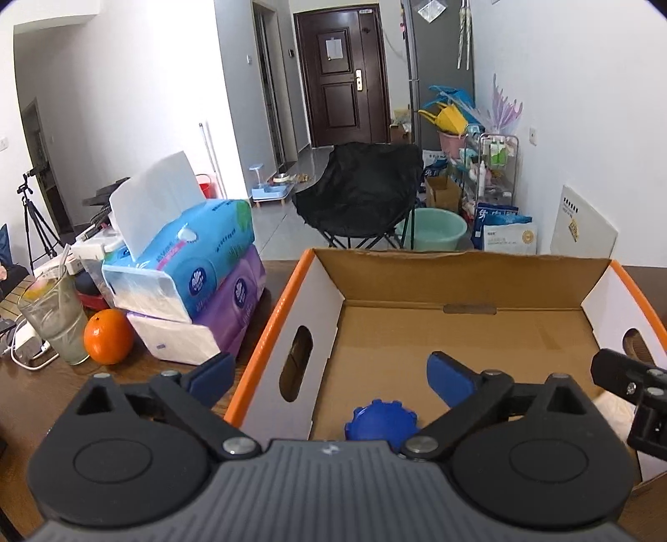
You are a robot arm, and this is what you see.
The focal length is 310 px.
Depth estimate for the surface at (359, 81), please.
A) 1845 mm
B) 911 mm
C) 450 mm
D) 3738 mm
D) 3738 mm
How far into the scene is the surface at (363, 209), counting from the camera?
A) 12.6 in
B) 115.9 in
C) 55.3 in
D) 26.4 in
C) 55.3 in
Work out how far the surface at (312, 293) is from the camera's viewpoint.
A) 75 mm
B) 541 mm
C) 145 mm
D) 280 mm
D) 280 mm
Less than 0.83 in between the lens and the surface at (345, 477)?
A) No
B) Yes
A) No
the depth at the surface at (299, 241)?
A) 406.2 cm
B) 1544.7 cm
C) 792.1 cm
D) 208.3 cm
D) 208.3 cm
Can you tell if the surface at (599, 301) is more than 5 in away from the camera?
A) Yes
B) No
A) Yes
